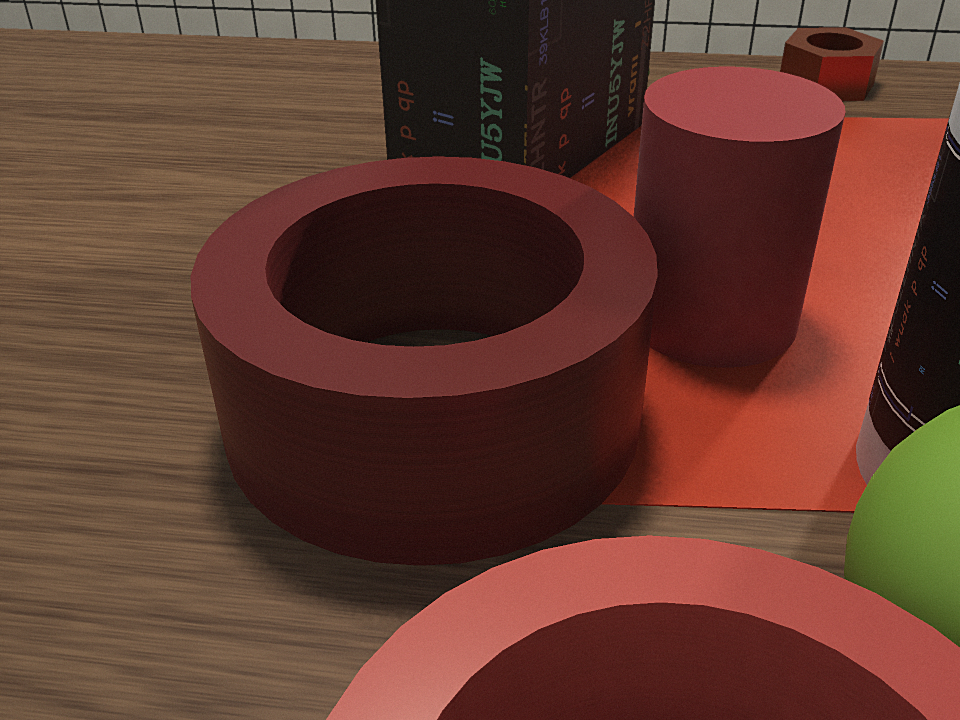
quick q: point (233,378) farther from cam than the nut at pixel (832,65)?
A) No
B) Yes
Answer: A
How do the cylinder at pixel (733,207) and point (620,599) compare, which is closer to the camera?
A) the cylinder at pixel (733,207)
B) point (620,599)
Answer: B
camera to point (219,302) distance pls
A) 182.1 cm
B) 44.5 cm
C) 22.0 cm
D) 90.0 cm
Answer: C
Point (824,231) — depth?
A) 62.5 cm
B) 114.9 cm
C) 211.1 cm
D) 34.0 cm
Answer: D
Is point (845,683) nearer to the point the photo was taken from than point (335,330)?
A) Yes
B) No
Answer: A
